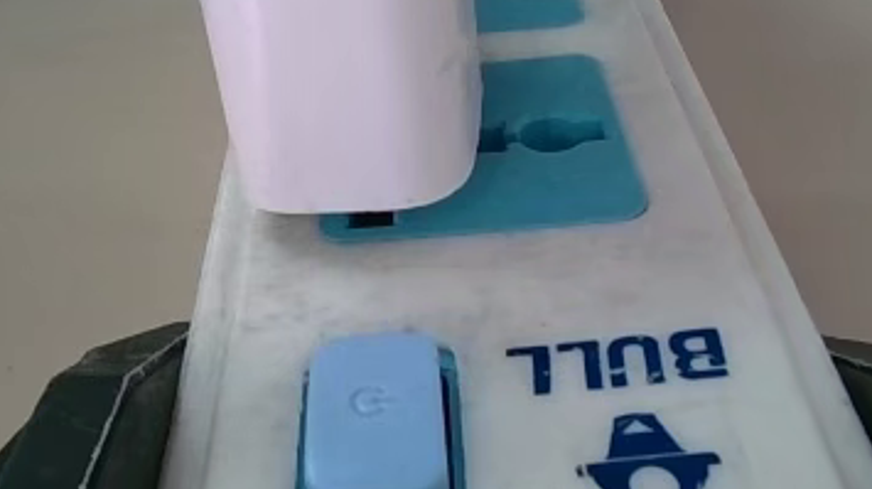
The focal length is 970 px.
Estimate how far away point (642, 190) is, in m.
0.10
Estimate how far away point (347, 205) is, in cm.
8.9
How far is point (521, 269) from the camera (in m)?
0.09
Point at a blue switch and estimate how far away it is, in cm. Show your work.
Position in the image: (372, 431)
Edge pixels: (303, 436), (448, 436)
Apparent span = 448 - 303 = 145 px
Physical span ~ 1.1 cm
Distance from the camera = focal length * physical span / apparent span = 970 * 1.1 / 145 = 7.4 cm
